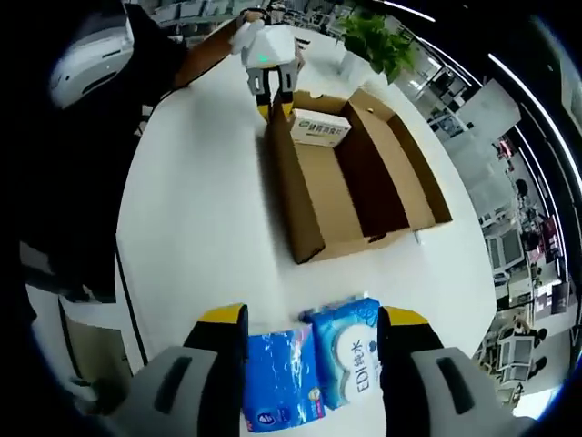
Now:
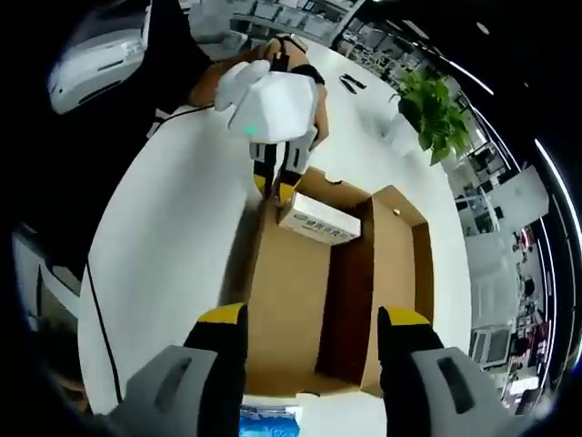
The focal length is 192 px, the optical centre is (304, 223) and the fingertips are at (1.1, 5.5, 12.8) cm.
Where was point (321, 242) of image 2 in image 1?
[324, 146]
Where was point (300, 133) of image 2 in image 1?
[292, 58]
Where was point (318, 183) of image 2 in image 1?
[307, 99]
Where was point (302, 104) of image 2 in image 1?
[289, 40]
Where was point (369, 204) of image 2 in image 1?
[349, 106]
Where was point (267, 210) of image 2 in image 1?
[277, 127]
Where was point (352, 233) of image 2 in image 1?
[345, 126]
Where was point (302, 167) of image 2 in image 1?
[294, 86]
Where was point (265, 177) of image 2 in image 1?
[267, 104]
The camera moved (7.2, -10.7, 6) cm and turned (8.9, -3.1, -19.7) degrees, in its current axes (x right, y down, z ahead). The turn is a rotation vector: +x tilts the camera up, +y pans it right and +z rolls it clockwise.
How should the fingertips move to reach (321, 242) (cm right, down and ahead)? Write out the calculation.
Same point in image 1: (324, 146)
Lens distortion: too large to triangulate
Depth ≈ 33.5 cm
Right of the camera = (x − centre x) × depth ÷ focal length = (321 − 304) × 33.5 ÷ 192 = 3.0 cm
Down from the camera = (y − centre y) × depth ÷ focal length = (242 − 223) × 33.5 ÷ 192 = 3.3 cm
Offset = (right, down, depth) − fingertips = (3.0, 3.3, 33.5) − (1.1, 5.5, 12.8) = (1.9, -2.2, 20.7) cm
Between the fingers? no
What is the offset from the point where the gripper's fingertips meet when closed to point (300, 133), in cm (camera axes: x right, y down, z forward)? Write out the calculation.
Same point in image 1: (292, 58)
Lens distortion: too large to triangulate
Depth ≈ 15.9 cm
Right of the camera ≈ -0.4 cm
Down from the camera ≈ -8.1 cm
Offset = (right, down, depth) − fingertips = (-0.4, -8.1, 15.9) − (1.1, 5.5, 12.8) = (-1.5, -13.6, 3.1) cm
Between the fingers? no
